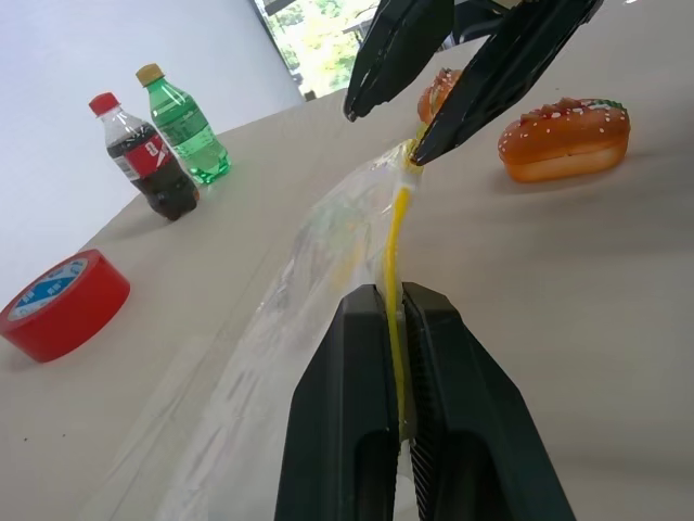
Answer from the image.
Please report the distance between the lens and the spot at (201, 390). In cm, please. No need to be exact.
Its depth is about 27 cm.

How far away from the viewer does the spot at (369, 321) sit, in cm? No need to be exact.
I'd estimate 8 cm.

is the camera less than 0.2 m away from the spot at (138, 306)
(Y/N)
N.

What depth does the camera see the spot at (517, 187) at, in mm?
I'd say 281 mm.

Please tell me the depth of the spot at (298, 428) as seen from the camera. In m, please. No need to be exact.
Somewhere near 0.06 m.

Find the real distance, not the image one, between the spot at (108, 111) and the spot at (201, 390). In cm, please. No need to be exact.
Straight line: 37 cm.

